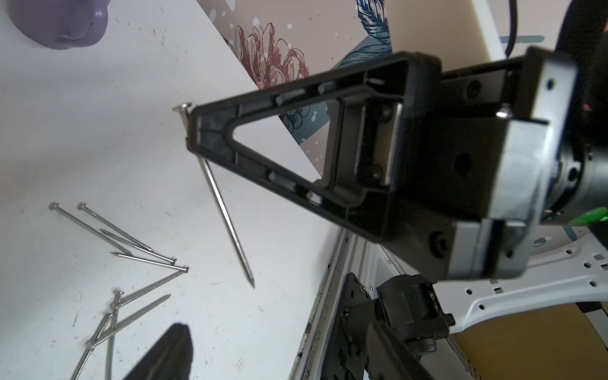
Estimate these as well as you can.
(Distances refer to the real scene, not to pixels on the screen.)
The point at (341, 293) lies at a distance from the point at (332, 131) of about 431 millimetres.
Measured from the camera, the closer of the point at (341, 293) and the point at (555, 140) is the point at (555, 140).
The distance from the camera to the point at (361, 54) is 587 millimetres.
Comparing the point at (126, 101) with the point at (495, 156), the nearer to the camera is the point at (495, 156).
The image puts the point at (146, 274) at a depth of 253 millimetres.
